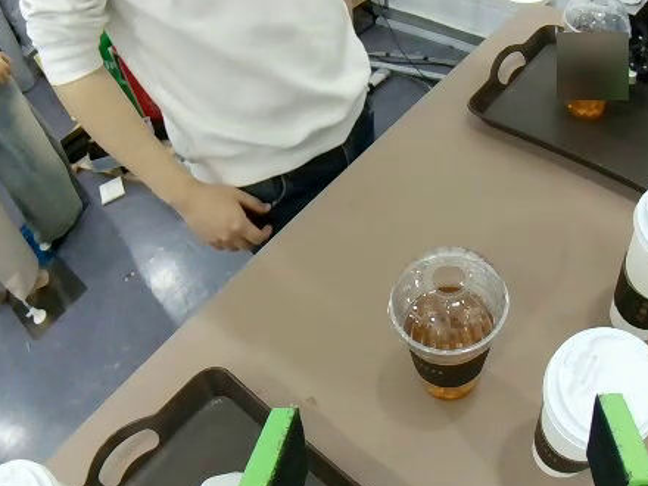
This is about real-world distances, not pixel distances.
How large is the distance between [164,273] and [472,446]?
157.0 cm

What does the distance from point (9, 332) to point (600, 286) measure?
6.756 feet

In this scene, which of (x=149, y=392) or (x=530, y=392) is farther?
(x=149, y=392)

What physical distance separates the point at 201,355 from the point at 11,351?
1.637m

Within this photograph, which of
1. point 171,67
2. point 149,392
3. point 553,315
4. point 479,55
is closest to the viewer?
point 553,315

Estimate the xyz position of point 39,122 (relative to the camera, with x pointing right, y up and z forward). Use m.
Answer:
(-1.074, 0.454, 1.784)

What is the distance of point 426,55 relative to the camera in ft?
7.503

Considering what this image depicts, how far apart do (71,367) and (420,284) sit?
1648 mm

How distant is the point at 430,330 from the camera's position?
0.393 metres

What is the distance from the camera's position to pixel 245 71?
63.3cm

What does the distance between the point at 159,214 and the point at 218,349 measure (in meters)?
1.575

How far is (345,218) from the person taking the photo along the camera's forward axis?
662mm

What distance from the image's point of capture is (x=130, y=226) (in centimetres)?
204.2

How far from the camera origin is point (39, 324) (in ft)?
6.020

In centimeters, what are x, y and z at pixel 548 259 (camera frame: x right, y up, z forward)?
(25.4, -1.8, 56.8)

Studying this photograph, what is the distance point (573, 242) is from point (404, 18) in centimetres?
217.2

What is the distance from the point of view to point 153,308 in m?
1.771

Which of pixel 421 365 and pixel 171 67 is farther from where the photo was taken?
pixel 171 67

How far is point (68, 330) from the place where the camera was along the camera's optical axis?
5.869 ft

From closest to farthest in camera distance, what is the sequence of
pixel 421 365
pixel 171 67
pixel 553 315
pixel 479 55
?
1. pixel 421 365
2. pixel 553 315
3. pixel 171 67
4. pixel 479 55

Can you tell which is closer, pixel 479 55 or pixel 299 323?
pixel 299 323

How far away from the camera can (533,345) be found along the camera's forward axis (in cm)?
51.3

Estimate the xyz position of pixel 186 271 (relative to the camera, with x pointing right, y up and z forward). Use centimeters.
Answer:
(-48.6, -10.0, 184.1)
